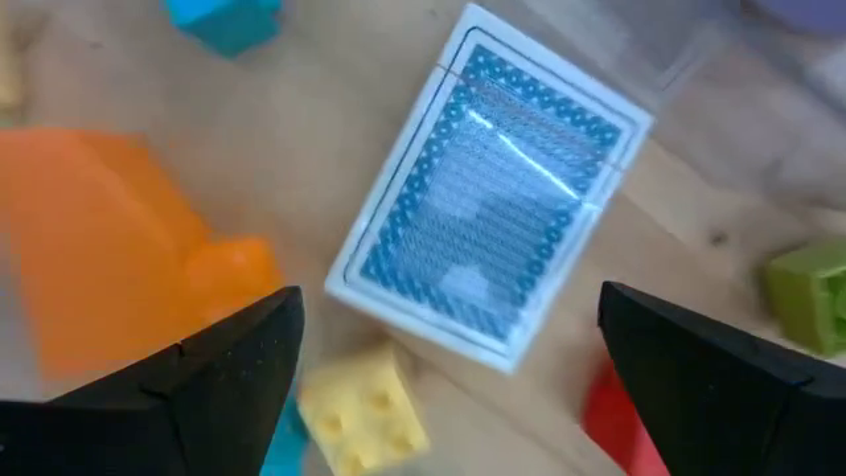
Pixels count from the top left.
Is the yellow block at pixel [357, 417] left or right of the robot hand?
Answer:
Left
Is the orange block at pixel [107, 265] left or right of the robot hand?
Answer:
Left
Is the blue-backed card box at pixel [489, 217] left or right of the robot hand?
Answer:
Right
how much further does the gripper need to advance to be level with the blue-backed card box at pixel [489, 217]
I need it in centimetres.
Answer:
About 3.3 cm
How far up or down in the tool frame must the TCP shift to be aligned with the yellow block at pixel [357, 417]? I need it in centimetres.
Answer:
Down: 4.5 cm
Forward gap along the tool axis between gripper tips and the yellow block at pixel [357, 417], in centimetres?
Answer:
About 1.1 cm
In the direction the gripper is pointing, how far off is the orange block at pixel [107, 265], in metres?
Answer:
About 0.005 m
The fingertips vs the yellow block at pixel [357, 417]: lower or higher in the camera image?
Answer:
Higher
